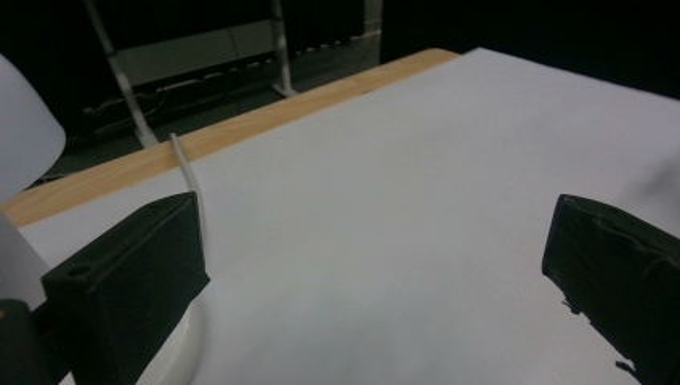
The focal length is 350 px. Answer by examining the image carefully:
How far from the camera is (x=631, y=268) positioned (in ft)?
0.210

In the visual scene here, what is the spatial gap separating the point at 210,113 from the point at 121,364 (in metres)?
1.839

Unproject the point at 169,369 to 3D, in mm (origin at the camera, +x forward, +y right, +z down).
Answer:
(177, -87, 92)

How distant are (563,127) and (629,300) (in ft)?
1.350

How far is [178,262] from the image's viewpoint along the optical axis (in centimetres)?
8.0

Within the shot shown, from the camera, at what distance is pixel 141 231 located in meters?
0.071

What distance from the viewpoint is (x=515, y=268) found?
254 mm

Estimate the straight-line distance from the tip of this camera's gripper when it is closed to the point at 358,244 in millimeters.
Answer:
167

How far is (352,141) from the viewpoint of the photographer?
391 mm

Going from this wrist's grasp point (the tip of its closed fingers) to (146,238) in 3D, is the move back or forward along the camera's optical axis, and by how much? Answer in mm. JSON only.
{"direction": "back", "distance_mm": 43}

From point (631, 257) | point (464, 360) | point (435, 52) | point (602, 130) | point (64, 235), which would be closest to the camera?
point (631, 257)

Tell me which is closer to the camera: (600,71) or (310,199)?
(310,199)

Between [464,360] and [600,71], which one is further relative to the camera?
[600,71]

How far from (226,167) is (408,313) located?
232 mm

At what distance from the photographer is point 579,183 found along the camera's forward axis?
32.7cm

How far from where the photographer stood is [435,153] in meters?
0.371

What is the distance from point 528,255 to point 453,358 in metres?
0.108

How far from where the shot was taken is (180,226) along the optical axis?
0.081 m

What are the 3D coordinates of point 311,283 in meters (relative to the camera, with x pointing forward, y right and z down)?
(0.249, -0.019, 0.065)

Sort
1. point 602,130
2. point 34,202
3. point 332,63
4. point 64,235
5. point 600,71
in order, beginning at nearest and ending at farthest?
point 64,235
point 34,202
point 602,130
point 600,71
point 332,63

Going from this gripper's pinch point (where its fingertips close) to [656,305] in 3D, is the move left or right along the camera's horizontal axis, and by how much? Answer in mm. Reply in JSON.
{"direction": "right", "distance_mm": 44}

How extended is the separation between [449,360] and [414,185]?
0.541ft

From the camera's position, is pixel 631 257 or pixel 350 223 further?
pixel 350 223

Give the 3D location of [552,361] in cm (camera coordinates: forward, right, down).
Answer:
(20.3, 12.6, 10.0)

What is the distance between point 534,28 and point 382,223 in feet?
2.785

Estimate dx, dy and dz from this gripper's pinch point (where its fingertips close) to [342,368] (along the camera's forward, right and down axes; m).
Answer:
(0.090, -0.008, 0.097)

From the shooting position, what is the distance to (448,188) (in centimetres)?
32.6
